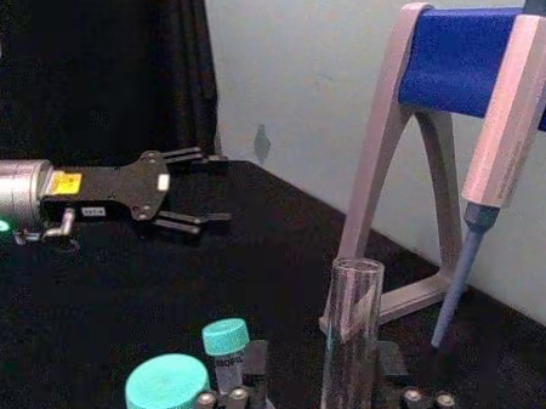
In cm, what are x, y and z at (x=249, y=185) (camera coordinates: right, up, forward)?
(-3.9, 3.3, 81.0)

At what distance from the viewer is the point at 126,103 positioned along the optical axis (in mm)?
960

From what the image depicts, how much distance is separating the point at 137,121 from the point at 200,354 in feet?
2.232

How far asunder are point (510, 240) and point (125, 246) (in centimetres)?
44.3

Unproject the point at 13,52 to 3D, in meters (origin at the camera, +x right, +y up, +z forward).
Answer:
(-0.442, 0.260, 0.840)

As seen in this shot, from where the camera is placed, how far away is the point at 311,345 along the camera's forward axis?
40.9 cm

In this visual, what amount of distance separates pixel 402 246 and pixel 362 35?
0.257 metres

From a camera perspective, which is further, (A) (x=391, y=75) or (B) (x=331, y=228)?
(B) (x=331, y=228)

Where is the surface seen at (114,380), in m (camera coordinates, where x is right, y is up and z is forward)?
(-0.124, -0.138, 0.379)

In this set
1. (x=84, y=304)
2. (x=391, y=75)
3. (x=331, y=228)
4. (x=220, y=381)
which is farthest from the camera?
(x=331, y=228)

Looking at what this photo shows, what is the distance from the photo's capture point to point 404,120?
0.367m

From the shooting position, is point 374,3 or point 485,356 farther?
point 374,3

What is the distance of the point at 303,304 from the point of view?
0.468 metres

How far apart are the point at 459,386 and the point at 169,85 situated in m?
0.811

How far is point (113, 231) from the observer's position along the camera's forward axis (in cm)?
65.7

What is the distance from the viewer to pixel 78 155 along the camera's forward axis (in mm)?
939

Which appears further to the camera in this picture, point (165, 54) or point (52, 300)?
point (165, 54)

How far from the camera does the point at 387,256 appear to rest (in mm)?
545

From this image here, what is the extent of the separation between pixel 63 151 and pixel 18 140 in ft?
0.249

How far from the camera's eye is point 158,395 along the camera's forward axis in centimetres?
19.4

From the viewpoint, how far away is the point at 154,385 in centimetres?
19.9

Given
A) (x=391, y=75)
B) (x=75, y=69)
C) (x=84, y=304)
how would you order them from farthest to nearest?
(x=75, y=69) → (x=84, y=304) → (x=391, y=75)

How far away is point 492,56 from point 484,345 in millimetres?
240
